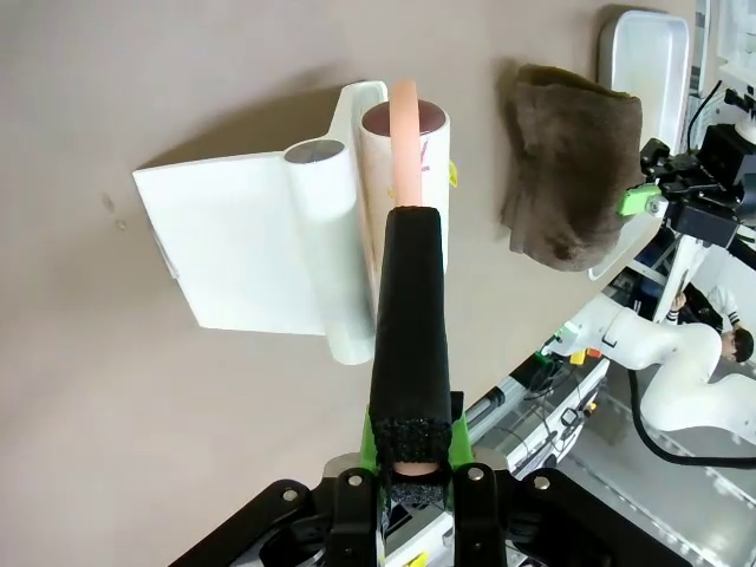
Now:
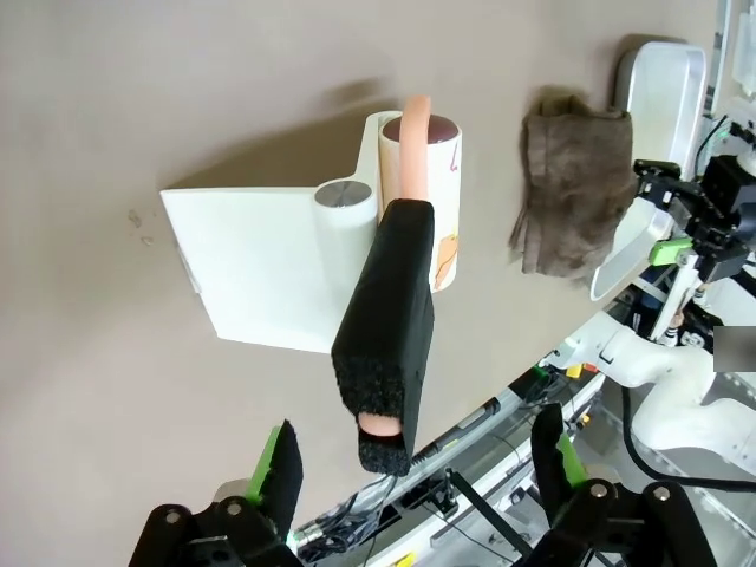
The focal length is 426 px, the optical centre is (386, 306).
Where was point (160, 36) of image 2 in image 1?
[126, 16]
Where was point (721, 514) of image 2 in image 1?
[734, 495]
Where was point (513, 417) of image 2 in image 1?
[518, 410]
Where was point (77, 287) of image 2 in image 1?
[52, 278]
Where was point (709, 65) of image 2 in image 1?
[692, 41]
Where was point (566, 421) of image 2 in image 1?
[573, 409]
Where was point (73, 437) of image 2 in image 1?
[59, 440]
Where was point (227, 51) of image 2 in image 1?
[194, 27]
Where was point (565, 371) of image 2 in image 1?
[568, 358]
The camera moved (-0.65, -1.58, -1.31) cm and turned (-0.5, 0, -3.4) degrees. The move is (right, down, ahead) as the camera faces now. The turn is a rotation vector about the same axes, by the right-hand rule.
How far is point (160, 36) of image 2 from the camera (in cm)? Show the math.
Match in image 1: (126, 16)
Lens distortion: too large to triangulate
Estimated depth: about 14.3 cm
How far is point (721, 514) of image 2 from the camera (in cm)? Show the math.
Match in image 1: (734, 495)
Lens distortion: too large to triangulate
Estimated depth: about 220.3 cm
